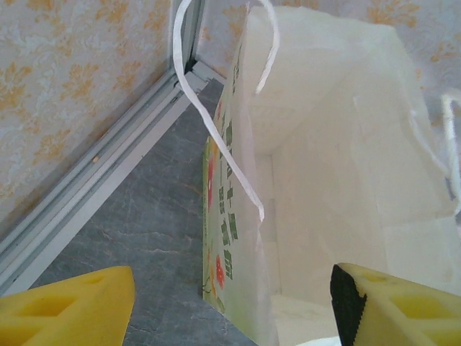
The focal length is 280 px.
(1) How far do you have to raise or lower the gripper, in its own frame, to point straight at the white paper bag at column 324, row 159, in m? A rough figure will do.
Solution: down: 0.04 m
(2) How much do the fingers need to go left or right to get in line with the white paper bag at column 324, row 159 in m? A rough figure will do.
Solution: right: 0.10 m
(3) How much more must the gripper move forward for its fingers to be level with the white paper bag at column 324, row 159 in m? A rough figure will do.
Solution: 0.20 m
